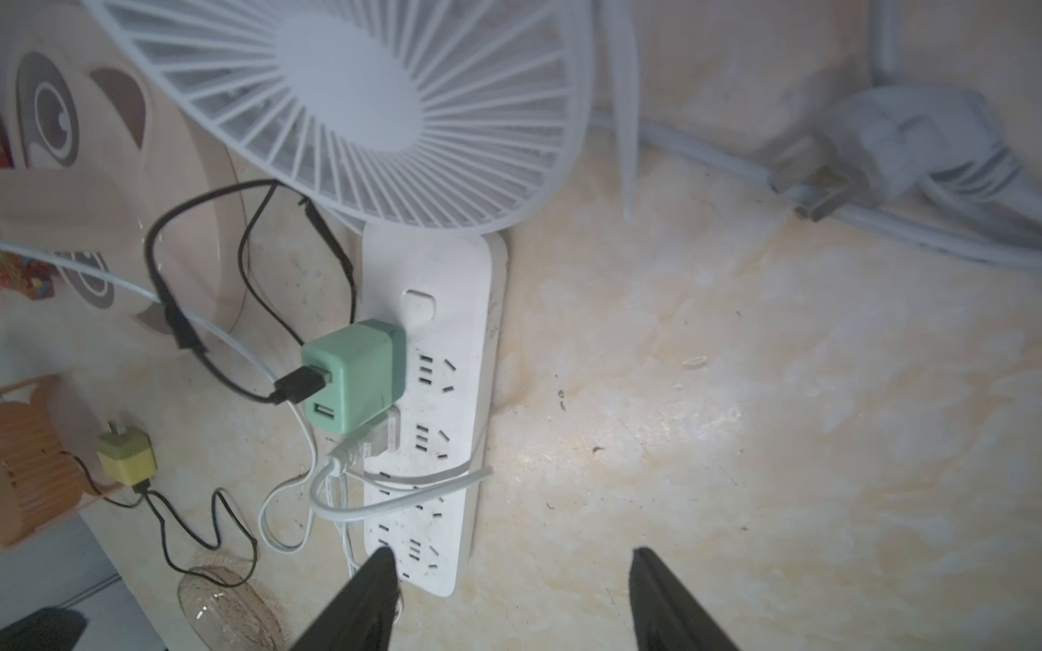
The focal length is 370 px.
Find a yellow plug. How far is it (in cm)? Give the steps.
Location: (125, 451)
Edges: (112, 421), (138, 483)
Size in the image = sqrt((138 - 112)^2 + (483 - 421)^2) = 67 px
Real size ≈ 6.5 cm
Depth = focal length * real size / size in the image = 370 * 6.5 / 67 = 35.9 cm
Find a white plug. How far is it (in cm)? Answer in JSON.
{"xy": [895, 134], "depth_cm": 11.2}
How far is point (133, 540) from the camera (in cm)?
44.7
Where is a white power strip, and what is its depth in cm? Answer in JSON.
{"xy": [432, 279], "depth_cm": 17.8}
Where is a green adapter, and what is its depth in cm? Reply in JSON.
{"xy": [360, 356], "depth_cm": 16.2}
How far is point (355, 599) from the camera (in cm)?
7.3
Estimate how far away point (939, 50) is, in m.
0.12
